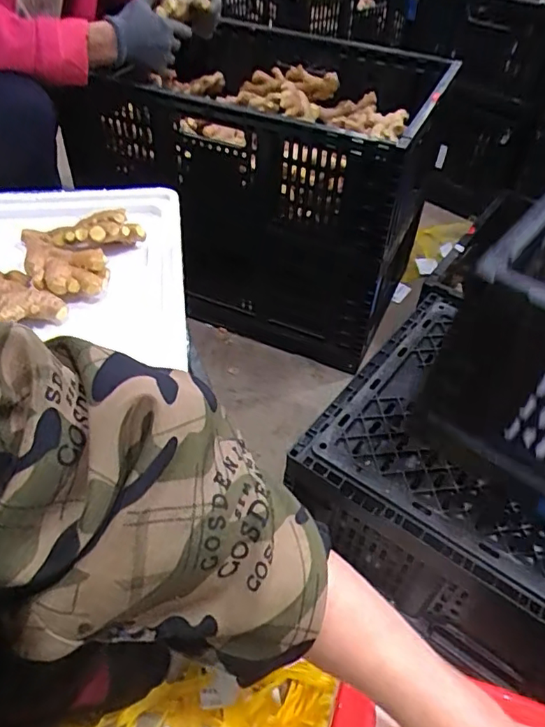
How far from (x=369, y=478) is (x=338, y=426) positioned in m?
0.078

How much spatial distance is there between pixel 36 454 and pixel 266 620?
137mm

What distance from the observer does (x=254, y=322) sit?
3.385ft

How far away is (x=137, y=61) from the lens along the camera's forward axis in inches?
35.51

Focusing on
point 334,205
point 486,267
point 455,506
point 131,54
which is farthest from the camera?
point 131,54

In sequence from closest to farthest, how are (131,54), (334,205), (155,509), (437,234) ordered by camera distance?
(155,509) → (334,205) → (131,54) → (437,234)

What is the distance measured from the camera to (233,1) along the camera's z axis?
1363 millimetres

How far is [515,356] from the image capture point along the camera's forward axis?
1.479ft

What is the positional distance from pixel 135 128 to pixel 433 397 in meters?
0.659

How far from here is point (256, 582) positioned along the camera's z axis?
266 millimetres

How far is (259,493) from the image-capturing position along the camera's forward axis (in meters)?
0.275

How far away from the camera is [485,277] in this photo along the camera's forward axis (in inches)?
16.18

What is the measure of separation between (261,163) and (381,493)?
51.7 centimetres

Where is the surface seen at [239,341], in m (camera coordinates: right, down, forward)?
(-0.064, -0.043, 1.046)

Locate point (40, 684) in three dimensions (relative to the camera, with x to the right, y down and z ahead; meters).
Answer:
(-0.236, 0.325, 0.549)

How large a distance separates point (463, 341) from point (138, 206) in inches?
20.93

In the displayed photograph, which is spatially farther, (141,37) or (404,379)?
(141,37)

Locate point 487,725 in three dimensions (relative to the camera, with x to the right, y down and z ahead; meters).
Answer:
(0.107, 0.180, 0.269)

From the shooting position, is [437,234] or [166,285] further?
[437,234]

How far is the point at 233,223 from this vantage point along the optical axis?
0.922 metres

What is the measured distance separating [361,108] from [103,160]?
0.470 meters

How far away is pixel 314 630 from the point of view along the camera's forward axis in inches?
10.73

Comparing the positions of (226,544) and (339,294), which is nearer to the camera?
(226,544)
